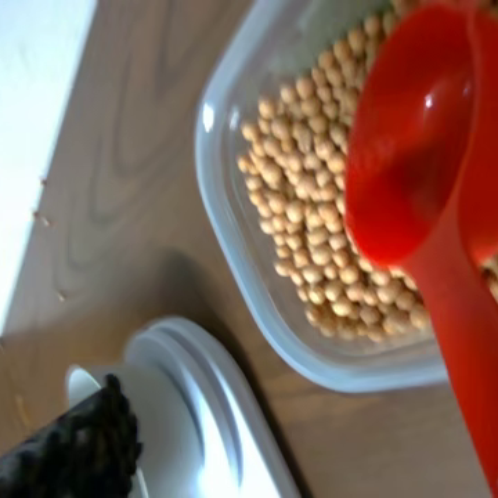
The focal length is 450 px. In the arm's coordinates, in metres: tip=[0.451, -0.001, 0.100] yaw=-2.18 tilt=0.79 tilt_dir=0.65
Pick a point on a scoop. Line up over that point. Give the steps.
Scoop: pixel (458, 126)
Going straight down, the gripper lands at: (417, 349)
Gap right in the picture ~ 0.006 m
Gap up in the picture ~ 0.060 m
Picture right, in the arm's axes = (cos(yaw), sin(yaw)) = (cos(-2.18), sin(-2.18)) = (-0.572, -0.820)
Picture up, in the arm's axes = (-sin(yaw), cos(yaw)) = (0.820, -0.572)
Move = gap right * picture right + gap up * picture up = 0.006 * (-0.572, -0.820) + 0.060 * (0.820, -0.572) = (0.046, -0.039) m
Target = tip + move = (0.451, -0.001) + (0.046, -0.039) = (0.497, -0.040) m
Distance to move = sqrt(0.046**2 + (-0.039)**2) = 0.060 m
Lined up already (within 0.02 m)? 0.060 >= 0.02, so no
